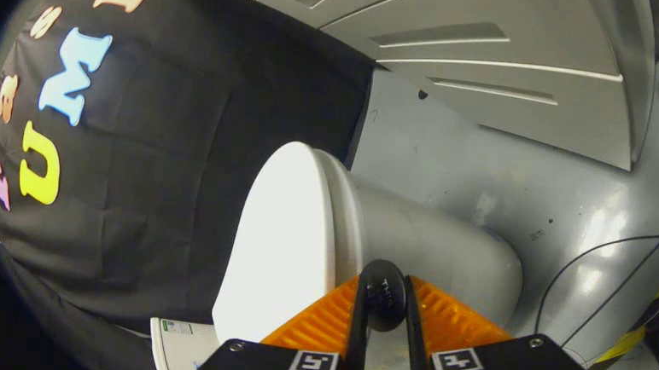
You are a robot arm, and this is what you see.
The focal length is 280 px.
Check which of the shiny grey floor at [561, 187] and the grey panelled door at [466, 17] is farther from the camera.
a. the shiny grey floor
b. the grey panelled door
a
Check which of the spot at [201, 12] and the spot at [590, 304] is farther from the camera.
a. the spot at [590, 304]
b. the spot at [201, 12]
b
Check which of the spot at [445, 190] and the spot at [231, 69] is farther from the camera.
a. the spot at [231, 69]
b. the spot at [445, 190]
a
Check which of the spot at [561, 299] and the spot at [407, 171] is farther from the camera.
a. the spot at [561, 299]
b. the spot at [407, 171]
b
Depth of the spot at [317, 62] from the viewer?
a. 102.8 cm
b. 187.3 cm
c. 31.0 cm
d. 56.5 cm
a
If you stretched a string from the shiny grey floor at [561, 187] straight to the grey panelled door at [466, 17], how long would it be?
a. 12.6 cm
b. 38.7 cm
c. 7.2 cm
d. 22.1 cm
b
